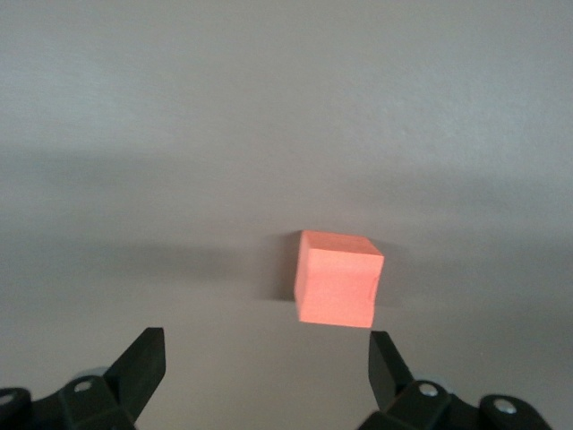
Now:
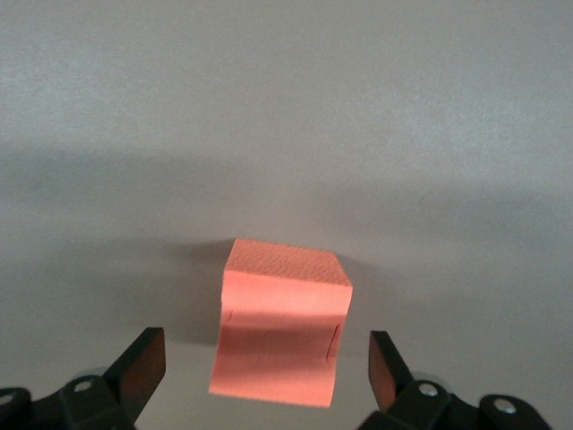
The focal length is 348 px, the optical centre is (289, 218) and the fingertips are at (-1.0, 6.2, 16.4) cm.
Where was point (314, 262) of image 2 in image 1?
[356, 243]
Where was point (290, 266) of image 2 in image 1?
[344, 245]
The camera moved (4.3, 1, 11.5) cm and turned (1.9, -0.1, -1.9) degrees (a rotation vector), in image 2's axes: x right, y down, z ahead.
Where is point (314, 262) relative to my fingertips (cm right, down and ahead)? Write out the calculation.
Match in image 1: (356, 243)
Lens distortion: small
Corrected for the turn = (356, 243) rotated by (-1.9, 0.1, 1.9) degrees = (356, 257)
Disparity in x = 356 - 314 = 42 px
Pixels from centre = 356 - 289 = 67 px
Depth = (focal length * move right - pixels from centre * move ahead) / disparity = (348 * 4.3 - 67 * 11.5) / 42 = (1496.4 - 770.5) / 42 = 725.9 / 42 = 17.3 cm
Right of the camera = (x - centre x) * depth / focal length = (314 - 289) * 17.3 / 348 = 1.2 cm
Down from the camera = (y - centre y) * depth / focal length = (262 - 218) * 17.3 / 348 = 2.2 cm
From the fingertips = (right, down, depth) - fingertips = (1.2, 2.2, 17.3) - (-1.0, 6.2, 16.4) = (2.2, -4.0, 0.9) cm
Is that point where the fingertips would close? no
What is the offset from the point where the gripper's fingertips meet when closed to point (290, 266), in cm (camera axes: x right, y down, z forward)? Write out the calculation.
Match in image 1: (344, 245)
Lens distortion: small
Corrected for the turn = (344, 245) rotated by (-1.9, 0.1, 1.9) degrees = (344, 258)
Disparity in x = 344 - 290 = 54 px
Pixels from centre = 344 - 289 = 55 px
Depth = (focal length * move right - pixels from centre * move ahead) / disparity = (348 * 4.3 - 55 * 11.5) / 54 = (1496.4 - 632.5) / 54 = 863.9 / 54 = 16.0 cm
Right of the camera = (x - centre x) * depth / focal length = (290 - 289) * 16.0 / 348 = 0.0 cm
Down from the camera = (y - centre y) * depth / focal length = (266 - 218) * 16.0 / 348 = 2.2 cm
From the fingertips = (right, down, depth) - fingertips = (0.0, 2.2, 16.0) - (-1.0, 6.2, 16.4) = (1.0, -4.0, -0.4) cm
Is that point where the fingertips would close? no
